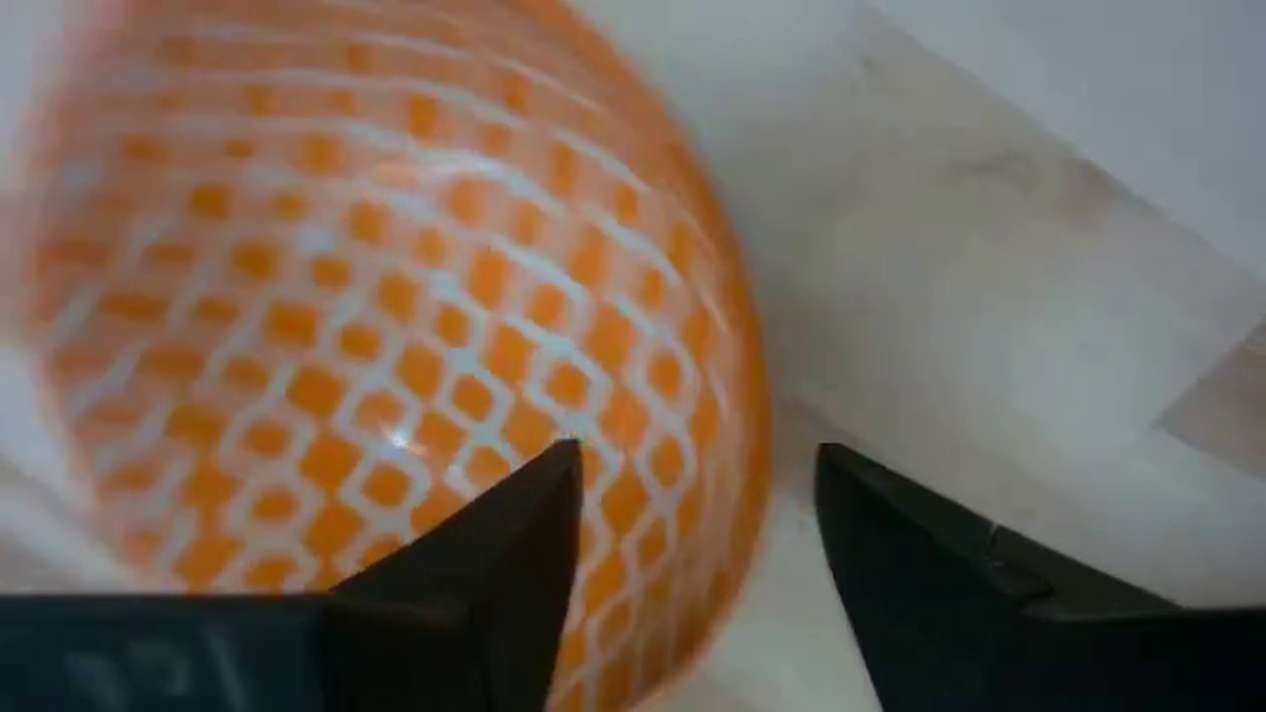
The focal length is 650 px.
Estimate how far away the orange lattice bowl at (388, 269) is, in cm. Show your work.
Actual size: about 15.7 cm
Edge pixels: (46, 355), (758, 355)
Size in the image = 758 - 46 = 712 px
Distance = focal length * actual size / size in the image = 650 * 15.7 / 712 = 14.3 cm
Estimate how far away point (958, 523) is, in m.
0.07
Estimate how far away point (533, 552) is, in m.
0.08
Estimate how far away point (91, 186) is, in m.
0.14
